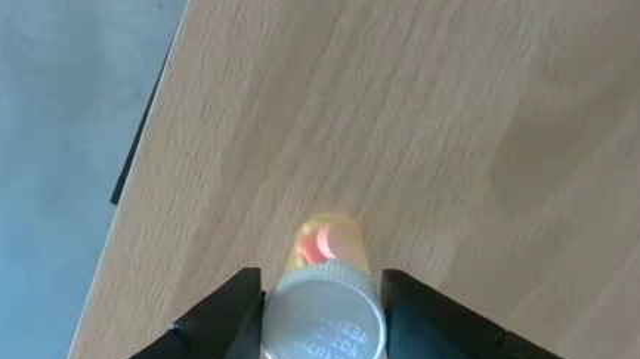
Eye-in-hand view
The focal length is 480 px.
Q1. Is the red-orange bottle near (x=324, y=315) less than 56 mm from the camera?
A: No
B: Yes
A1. A

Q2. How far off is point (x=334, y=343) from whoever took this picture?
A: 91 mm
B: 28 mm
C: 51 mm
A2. A

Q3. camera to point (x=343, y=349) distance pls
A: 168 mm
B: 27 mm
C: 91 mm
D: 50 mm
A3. C

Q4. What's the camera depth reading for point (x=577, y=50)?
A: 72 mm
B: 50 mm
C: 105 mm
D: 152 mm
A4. D

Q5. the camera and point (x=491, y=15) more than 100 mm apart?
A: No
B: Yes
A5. B

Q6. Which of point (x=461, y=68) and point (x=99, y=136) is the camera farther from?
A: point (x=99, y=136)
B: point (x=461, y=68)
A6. A

